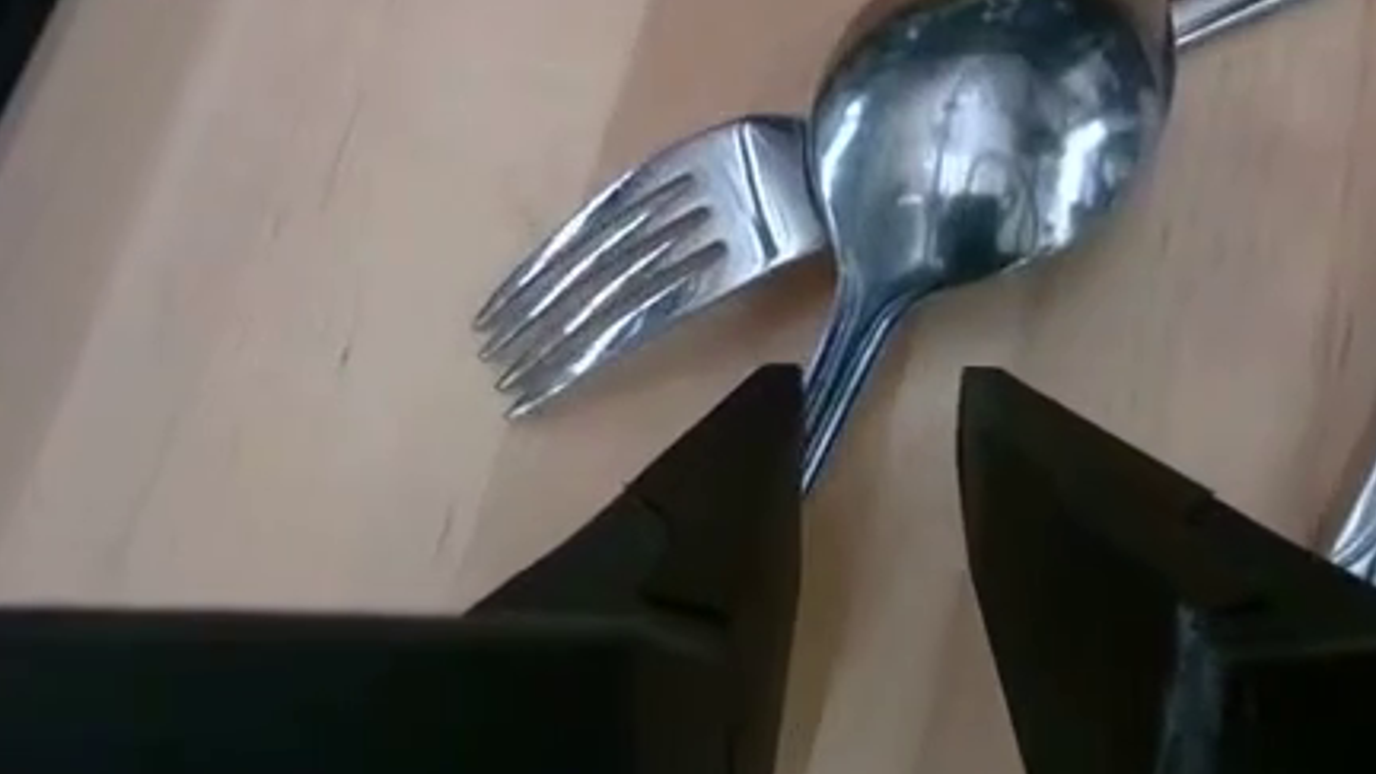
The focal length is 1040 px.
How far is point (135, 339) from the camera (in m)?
0.145
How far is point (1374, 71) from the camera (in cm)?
12.9
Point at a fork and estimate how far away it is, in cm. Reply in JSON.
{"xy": [651, 243], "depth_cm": 12.8}
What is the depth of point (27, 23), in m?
0.163
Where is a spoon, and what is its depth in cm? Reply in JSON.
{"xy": [992, 132], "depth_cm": 11.2}
